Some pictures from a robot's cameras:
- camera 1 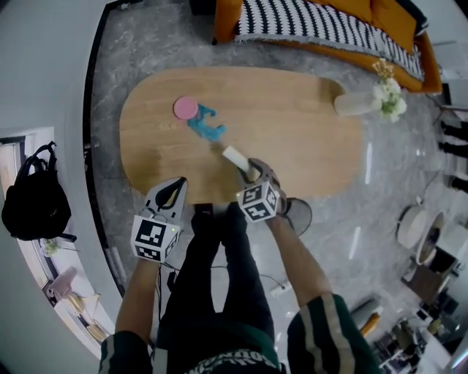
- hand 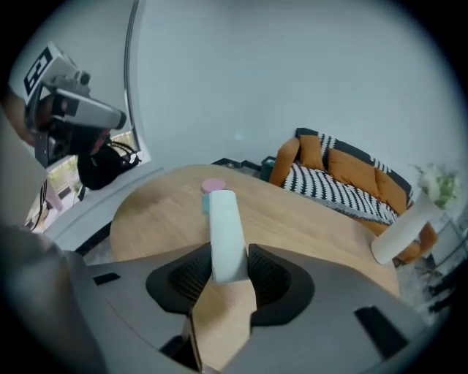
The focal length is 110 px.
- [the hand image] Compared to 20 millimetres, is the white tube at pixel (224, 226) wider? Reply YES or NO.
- YES
